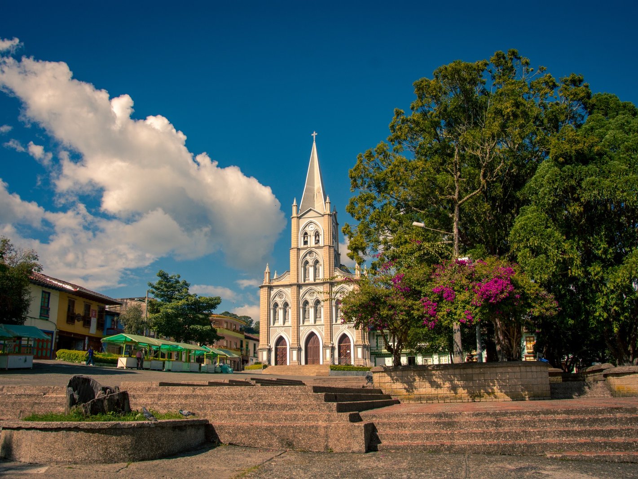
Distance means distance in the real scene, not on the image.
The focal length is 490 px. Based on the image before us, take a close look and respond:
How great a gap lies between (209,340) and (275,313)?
8.83 meters

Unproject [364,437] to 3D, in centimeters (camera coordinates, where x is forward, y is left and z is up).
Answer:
(664, -62, -266)

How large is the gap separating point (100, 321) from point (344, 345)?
2272 cm

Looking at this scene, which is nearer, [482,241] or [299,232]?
[482,241]

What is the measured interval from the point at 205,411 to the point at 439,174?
11747 mm

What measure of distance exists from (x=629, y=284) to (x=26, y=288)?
29.8 meters

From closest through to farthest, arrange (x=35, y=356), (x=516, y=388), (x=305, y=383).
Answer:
(x=516, y=388) < (x=305, y=383) < (x=35, y=356)

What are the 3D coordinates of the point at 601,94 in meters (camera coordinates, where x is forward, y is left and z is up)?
(17.05, -9.82, 5.03)

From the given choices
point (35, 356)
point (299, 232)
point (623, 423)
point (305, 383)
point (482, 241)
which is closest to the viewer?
point (623, 423)

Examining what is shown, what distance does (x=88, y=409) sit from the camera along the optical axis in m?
6.53

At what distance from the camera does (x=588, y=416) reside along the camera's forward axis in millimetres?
7048

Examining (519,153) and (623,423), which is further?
(519,153)

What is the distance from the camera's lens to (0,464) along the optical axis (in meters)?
5.63

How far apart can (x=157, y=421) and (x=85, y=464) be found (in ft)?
2.99

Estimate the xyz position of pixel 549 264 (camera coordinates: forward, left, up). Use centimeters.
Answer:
(1390, -652, -72)

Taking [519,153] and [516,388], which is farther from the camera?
[519,153]

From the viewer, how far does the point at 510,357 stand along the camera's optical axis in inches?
635

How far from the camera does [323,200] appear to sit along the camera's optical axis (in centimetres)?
5650

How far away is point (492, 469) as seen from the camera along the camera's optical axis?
5.78 metres

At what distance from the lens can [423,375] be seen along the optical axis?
1189 centimetres

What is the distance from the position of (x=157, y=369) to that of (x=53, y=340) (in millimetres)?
10450

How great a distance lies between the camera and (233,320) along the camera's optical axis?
2750 inches

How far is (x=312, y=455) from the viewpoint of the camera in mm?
6548
